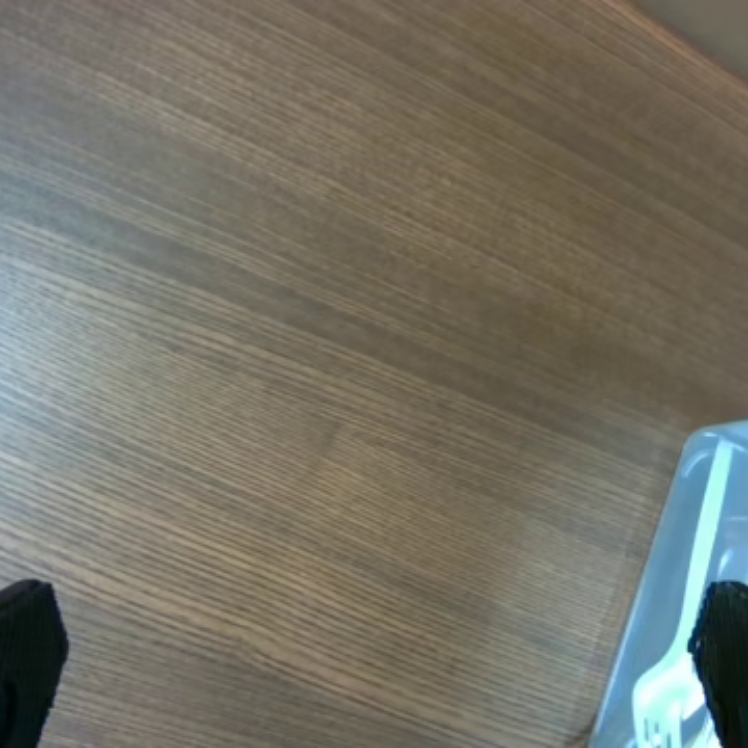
L/R of the white plastic fork w.r.t. gripper ... right
tool tip to the white plastic fork along axis (centimetres) ... 14
EE-frame vertical error the white plastic fork (centimetres) ... 20 down
